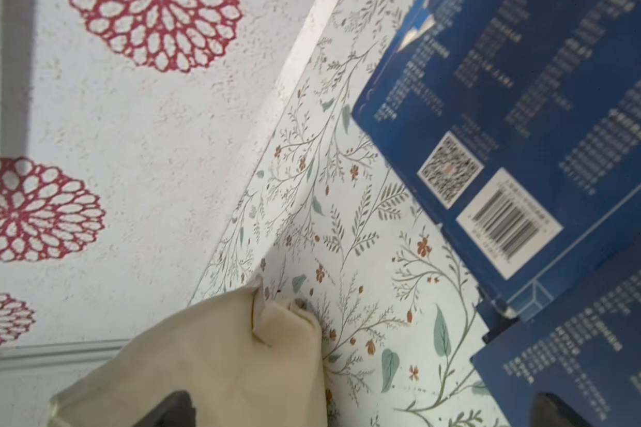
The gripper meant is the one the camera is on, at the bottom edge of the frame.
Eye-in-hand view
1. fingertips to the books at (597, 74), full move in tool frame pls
Right 8.4 cm; up 7.5 cm; forward 7.2 cm
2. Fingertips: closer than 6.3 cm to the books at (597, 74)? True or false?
False
